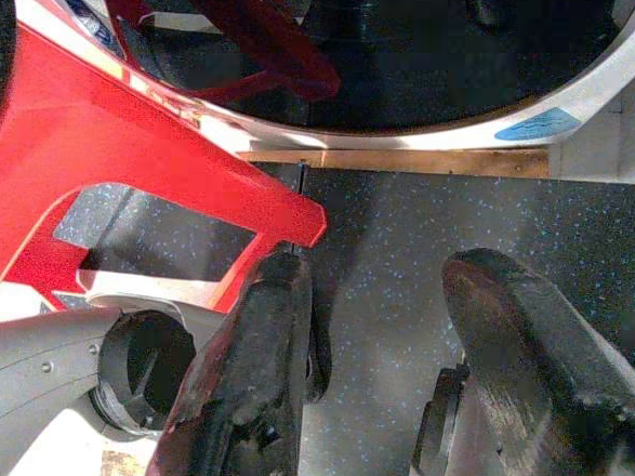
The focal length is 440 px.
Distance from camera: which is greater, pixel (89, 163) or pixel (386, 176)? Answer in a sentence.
I think pixel (386, 176).

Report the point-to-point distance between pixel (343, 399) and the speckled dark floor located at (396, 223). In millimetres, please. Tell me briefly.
264 mm or so.

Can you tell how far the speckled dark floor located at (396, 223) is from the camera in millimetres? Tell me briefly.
Depth: 631 mm.

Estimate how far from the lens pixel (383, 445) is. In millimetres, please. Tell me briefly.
Estimated at 601 mm.

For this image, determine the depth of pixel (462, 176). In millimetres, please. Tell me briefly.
Somewhere near 617 mm.

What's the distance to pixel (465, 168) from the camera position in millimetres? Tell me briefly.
677 mm or so.

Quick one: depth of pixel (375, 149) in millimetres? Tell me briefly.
Approximately 704 mm.

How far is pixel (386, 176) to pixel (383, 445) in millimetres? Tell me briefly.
Somewhere around 379 mm.

